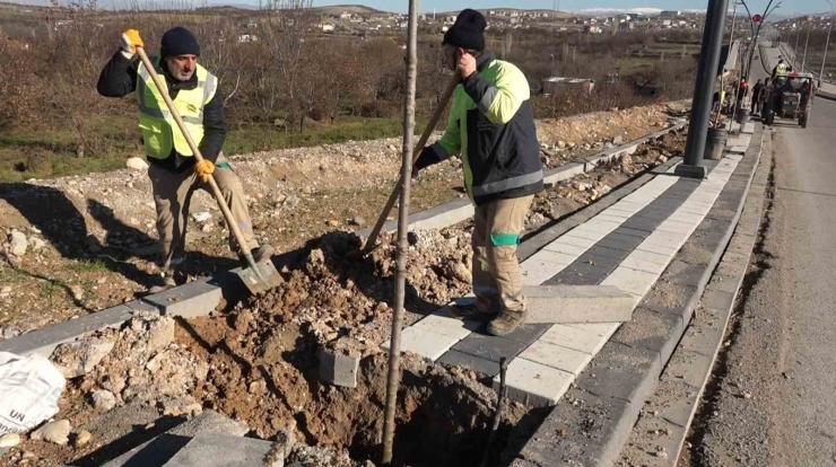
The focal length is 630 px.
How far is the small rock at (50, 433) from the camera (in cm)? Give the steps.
Endpoints: (30, 433), (69, 433)
Physical size ≈ 17.0 cm
Size in the image = 69 - 30 = 39 px
Distance = focal length * physical size / size in the image = 630 * 17.0 / 39 = 274.6 cm
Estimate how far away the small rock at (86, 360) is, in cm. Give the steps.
Endpoints: (51, 359), (114, 344)
Physical size ≈ 32.7 cm
Size in the image = sqrt((114 - 51)^2 + (359 - 344)^2) = 65 px
Distance = focal length * physical size / size in the image = 630 * 32.7 / 65 = 316.9 cm
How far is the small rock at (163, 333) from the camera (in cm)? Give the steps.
Endpoints: (160, 316), (160, 349)
Physical size ≈ 18.1 cm
Size in the image = 349 - 316 = 33 px
Distance = focal length * physical size / size in the image = 630 * 18.1 / 33 = 345.5 cm
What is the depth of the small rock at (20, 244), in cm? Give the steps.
Endpoints: (17, 230), (17, 256)
Physical size ≈ 18.7 cm
Size in the image = 256 - 230 = 26 px
Distance = focal length * physical size / size in the image = 630 * 18.7 / 26 = 453.1 cm
